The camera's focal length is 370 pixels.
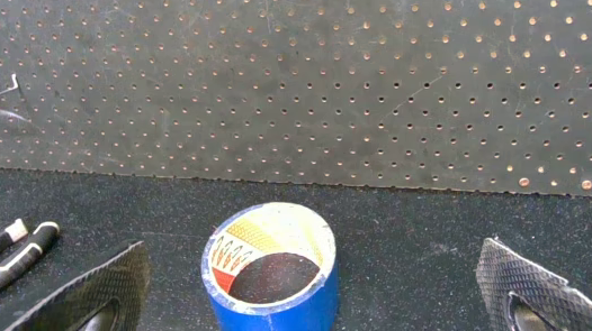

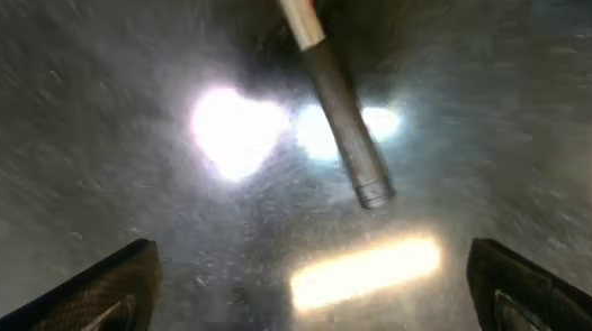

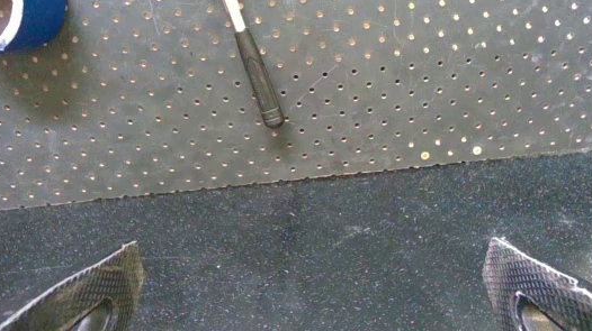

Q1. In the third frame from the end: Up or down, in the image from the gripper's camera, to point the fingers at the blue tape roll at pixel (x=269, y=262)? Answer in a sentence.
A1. To face the blue tape roll at pixel (x=269, y=262) head-on, the arm should shift in its camera frame down.

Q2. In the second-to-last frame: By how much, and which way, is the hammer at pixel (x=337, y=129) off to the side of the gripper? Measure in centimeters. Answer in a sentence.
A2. Seen from the wrist camera, the hammer at pixel (x=337, y=129) is offset from the fingertips by 0.9 cm right.

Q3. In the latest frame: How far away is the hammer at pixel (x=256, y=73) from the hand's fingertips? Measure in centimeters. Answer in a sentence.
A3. The distance from the fingertips to the hammer at pixel (x=256, y=73) is 23.8 cm.

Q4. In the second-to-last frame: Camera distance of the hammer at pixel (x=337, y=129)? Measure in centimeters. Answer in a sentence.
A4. The camera depth at the hammer at pixel (x=337, y=129) is 16.8 cm.

